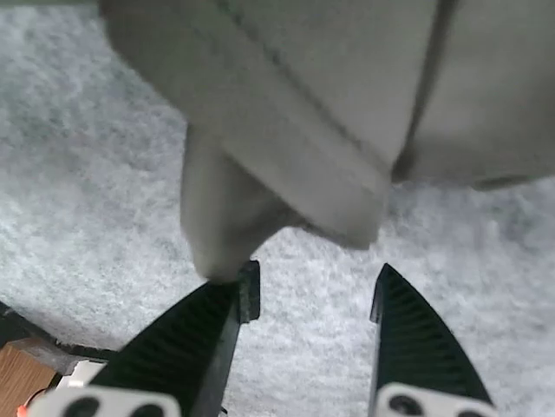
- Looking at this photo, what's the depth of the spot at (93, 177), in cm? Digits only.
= 14.5
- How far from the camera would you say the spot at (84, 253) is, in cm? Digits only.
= 17.6
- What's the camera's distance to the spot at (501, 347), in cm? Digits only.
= 17.7
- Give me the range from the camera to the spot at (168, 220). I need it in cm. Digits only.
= 15.4
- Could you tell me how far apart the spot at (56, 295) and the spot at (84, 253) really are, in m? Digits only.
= 0.048
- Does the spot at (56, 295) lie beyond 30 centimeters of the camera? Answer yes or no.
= No
